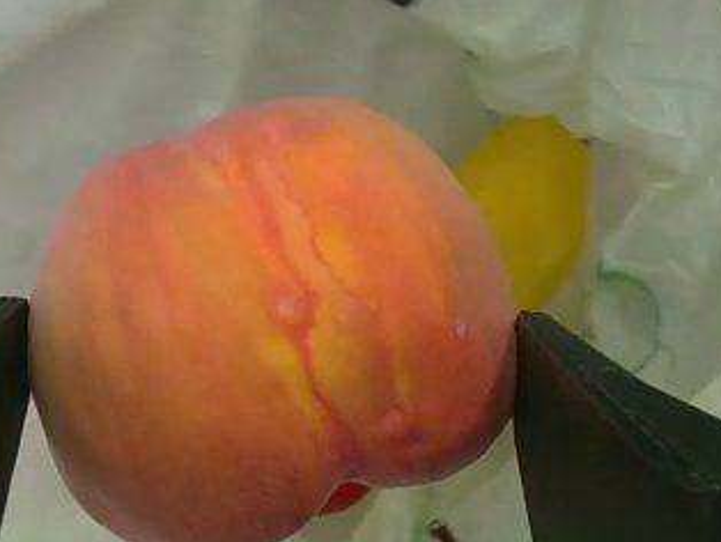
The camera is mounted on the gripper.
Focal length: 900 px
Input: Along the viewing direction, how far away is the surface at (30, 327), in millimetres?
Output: 134 mm
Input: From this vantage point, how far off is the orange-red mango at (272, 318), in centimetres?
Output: 11.8 cm
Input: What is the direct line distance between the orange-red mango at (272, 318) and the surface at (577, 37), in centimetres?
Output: 13.5 cm
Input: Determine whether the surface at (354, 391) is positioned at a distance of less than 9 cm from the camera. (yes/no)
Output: no
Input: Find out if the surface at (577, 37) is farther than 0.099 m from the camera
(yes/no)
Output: yes
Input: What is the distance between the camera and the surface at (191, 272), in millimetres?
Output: 120 mm
